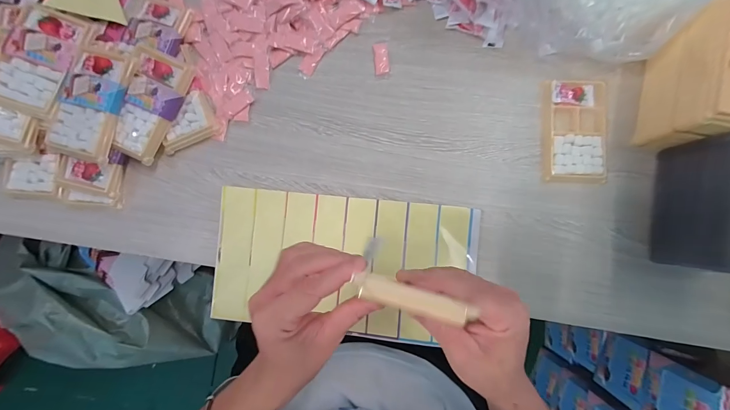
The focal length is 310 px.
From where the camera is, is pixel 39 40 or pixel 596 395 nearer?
pixel 39 40

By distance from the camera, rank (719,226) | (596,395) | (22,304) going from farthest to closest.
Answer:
(22,304), (596,395), (719,226)

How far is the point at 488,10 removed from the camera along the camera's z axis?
41.1 cm

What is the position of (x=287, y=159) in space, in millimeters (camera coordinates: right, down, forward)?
(-105, -62, 415)

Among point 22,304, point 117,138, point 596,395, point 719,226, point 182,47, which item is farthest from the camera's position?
point 22,304

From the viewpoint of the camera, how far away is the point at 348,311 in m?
0.236

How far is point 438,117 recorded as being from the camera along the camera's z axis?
1.362 feet

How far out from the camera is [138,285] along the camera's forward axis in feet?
2.278

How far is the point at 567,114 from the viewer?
1.307 ft

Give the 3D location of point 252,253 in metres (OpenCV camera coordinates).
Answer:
(-0.149, 0.064, 0.405)

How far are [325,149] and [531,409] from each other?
34.6cm

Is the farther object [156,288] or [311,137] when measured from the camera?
[156,288]

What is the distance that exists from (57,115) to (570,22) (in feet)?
2.108

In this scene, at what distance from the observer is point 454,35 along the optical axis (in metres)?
0.422

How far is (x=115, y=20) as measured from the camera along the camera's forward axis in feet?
1.456

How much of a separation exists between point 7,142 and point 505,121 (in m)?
0.655

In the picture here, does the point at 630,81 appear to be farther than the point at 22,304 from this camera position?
No

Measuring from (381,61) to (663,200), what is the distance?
0.395m

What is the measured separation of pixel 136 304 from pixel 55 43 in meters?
0.575

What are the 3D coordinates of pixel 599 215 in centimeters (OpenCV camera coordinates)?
(30.5, 1.3, 39.9)

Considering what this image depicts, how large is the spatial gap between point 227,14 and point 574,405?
3.707ft

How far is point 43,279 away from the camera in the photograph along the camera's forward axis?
32.67 inches

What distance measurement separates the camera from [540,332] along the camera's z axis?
100.5cm
